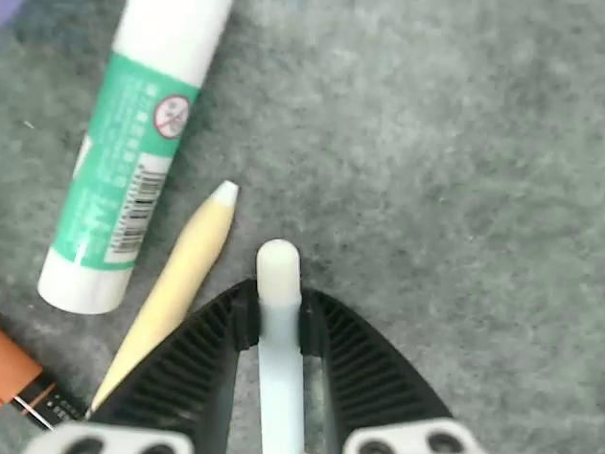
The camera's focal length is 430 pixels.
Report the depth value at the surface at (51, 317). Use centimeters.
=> Depth: 12.2 cm.
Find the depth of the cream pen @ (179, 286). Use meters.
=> The camera is 0.109 m from the cream pen @ (179, 286).
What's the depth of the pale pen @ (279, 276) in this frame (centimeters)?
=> 10.9 cm, roughly.
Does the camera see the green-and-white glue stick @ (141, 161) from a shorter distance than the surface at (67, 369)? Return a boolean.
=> true
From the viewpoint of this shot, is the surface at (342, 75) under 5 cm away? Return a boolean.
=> false
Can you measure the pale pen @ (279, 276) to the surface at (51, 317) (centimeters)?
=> Around 6.6 cm, point to point.
